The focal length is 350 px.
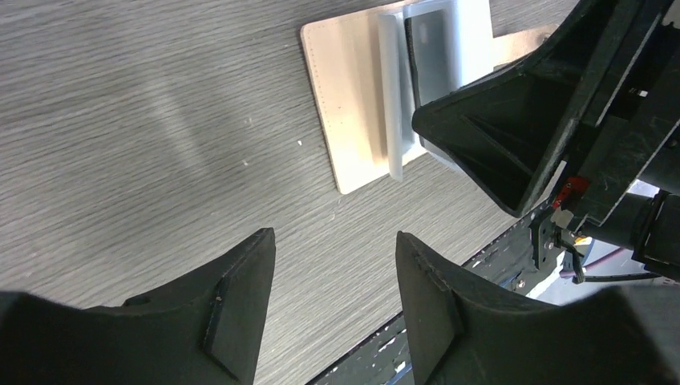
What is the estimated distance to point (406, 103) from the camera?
231mm

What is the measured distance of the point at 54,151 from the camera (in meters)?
0.15

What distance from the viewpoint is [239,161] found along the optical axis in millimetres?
190

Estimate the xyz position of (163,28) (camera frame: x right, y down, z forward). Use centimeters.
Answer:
(-8.0, -7.5, 15.6)

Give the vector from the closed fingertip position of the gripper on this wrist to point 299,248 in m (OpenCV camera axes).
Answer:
(-0.023, 0.017, 0.076)

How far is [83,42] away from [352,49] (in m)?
0.13

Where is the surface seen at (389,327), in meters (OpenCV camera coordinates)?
(0.042, 0.115, 0.295)

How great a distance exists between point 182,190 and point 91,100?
0.181 feet

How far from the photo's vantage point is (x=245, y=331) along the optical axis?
0.10 meters

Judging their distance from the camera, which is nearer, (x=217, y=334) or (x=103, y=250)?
(x=217, y=334)

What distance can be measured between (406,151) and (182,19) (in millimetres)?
157

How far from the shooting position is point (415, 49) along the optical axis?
9.03 inches

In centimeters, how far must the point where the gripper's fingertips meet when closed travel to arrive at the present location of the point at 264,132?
7.9

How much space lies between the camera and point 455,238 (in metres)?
0.31

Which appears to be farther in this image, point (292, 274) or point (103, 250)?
point (292, 274)

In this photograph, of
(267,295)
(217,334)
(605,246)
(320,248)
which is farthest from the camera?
(605,246)

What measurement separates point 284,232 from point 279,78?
9.1 cm

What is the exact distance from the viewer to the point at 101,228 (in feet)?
0.53

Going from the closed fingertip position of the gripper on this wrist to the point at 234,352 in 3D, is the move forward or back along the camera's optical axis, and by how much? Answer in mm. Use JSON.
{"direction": "back", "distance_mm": 57}

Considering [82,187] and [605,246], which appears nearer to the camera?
[82,187]

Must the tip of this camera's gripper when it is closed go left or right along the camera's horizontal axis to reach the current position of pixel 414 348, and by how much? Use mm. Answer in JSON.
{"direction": "right", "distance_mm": 27}

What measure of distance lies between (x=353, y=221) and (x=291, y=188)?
2.19 inches

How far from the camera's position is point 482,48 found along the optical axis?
259 millimetres

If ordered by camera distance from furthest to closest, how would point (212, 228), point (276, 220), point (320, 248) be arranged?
point (320, 248)
point (276, 220)
point (212, 228)

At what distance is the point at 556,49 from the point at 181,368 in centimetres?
14.1

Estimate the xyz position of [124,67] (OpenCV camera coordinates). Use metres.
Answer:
(-0.095, -0.056, 0.152)

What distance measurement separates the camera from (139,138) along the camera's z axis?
161 mm
